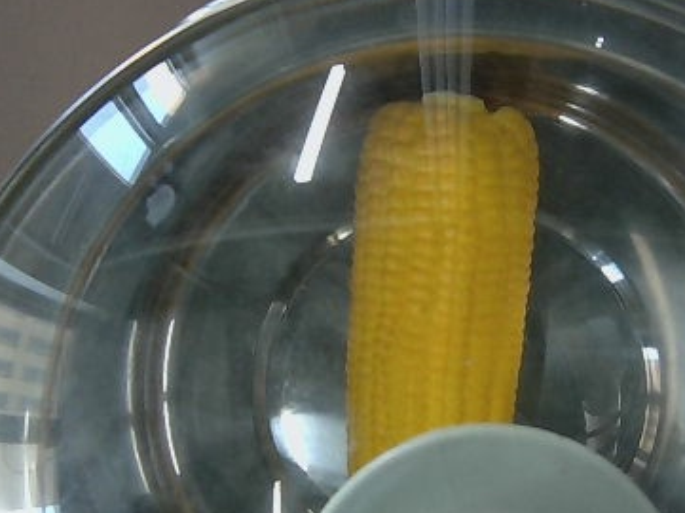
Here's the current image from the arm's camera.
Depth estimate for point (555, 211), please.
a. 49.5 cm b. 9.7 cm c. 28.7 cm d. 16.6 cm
c
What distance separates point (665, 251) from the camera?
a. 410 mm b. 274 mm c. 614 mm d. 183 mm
b
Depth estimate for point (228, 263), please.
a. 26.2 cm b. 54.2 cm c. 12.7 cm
a
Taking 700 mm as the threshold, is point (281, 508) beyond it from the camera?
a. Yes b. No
b
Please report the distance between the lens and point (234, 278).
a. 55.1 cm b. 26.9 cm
b
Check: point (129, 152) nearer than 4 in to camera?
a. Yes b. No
b
